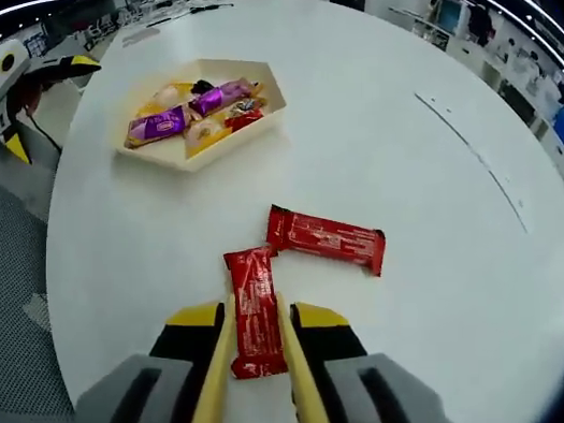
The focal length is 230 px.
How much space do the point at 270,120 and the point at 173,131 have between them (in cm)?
10.6

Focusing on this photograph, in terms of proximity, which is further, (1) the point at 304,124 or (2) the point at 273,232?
(1) the point at 304,124

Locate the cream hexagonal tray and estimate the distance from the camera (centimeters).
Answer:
(242, 134), 19.2 centimeters

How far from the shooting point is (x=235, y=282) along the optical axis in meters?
0.14

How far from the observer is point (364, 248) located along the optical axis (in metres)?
0.16

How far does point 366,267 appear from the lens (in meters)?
0.16

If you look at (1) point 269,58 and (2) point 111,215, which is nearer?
(2) point 111,215

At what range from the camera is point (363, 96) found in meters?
0.28

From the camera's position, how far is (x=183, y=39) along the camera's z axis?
17.08 inches

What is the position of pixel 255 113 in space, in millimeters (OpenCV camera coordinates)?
(-27, -103, 221)

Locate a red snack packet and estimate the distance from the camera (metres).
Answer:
[252, 310], 0.129 metres

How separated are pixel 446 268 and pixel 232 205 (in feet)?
0.66

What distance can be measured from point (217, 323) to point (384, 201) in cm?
17.2

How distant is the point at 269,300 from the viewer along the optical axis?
0.438ft

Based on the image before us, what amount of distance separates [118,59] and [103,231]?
0.60m

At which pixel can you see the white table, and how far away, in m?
[435, 300], 0.148 m

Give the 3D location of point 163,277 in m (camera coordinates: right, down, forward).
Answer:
(-0.090, 0.052, 0.152)

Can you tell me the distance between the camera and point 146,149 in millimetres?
212

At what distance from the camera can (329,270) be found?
0.16 m

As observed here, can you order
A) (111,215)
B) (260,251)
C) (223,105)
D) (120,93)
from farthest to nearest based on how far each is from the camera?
1. (120,93)
2. (223,105)
3. (111,215)
4. (260,251)
